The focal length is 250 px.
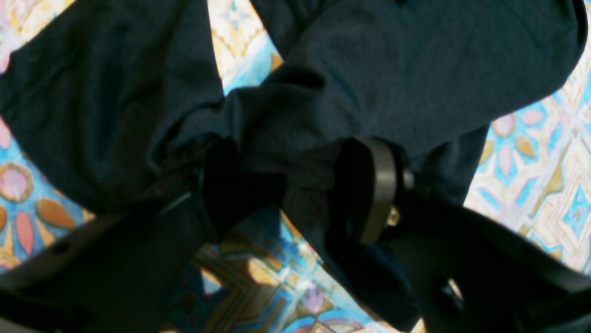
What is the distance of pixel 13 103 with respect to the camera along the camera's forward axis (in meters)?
0.095

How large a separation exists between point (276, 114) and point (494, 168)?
0.424ft

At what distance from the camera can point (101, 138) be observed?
94 millimetres

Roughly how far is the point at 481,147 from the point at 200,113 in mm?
135

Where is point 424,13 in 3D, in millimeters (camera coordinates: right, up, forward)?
(62, 77, 124)

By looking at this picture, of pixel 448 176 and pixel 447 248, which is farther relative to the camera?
pixel 448 176

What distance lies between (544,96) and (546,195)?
5.9 cm

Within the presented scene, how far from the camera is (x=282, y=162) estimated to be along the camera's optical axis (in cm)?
10.4

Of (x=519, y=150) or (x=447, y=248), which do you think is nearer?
(x=447, y=248)

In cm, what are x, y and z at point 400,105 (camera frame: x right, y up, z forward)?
(4.7, 3.0, 11.8)

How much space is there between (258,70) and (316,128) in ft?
0.136

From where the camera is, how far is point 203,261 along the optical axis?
0.114 metres

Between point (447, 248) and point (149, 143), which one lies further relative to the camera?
point (149, 143)

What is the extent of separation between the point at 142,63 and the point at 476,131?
0.505 ft

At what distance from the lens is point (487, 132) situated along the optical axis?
0.141m

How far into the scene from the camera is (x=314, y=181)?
0.345 feet

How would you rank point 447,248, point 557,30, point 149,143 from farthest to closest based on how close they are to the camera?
point 557,30
point 149,143
point 447,248

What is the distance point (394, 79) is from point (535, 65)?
0.092 meters

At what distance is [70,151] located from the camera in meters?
0.098

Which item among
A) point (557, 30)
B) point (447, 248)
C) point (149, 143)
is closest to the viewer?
point (447, 248)

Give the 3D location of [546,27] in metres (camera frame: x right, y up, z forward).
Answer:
(0.140, 0.080, 0.140)

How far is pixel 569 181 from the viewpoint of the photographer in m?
0.156

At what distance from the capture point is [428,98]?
121 mm
